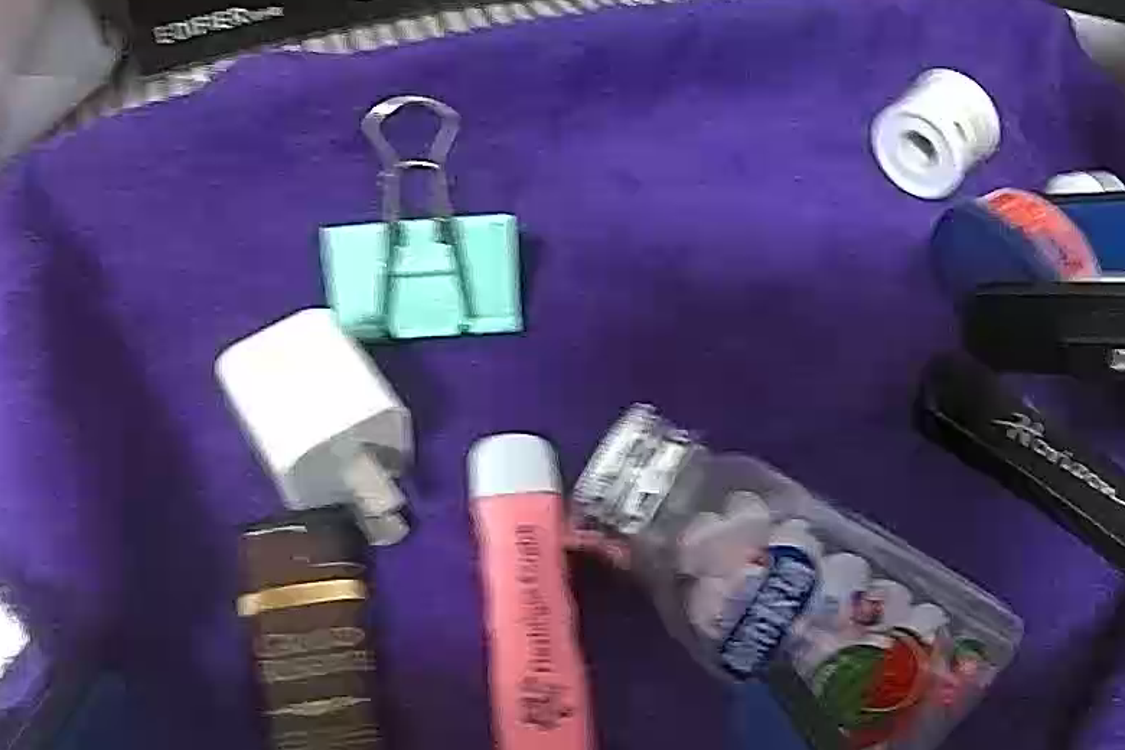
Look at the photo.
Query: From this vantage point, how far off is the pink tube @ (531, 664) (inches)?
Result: 6.0 in.
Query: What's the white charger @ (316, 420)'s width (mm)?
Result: 28 mm.
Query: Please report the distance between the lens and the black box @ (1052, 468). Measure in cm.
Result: 16.7 cm.
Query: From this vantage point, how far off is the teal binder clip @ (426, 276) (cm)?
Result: 19.4 cm.
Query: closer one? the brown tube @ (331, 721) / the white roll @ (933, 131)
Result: The brown tube.
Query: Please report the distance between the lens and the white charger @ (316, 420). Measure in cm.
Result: 16.2 cm.
